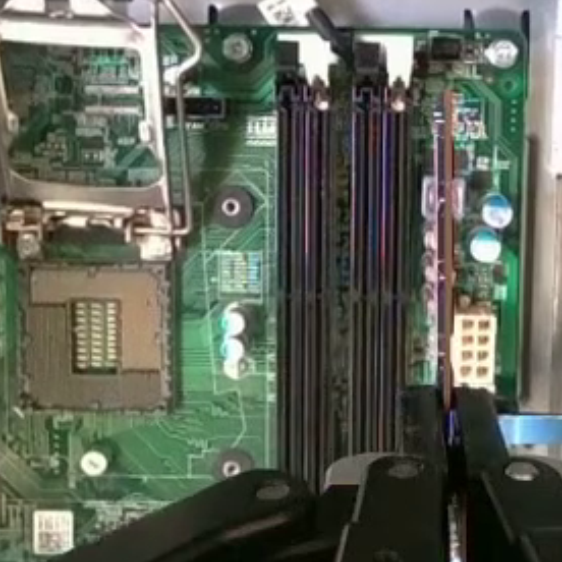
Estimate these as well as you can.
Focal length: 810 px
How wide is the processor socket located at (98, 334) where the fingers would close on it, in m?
0.040 m.

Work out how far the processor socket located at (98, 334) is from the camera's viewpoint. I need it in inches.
8.8 in.

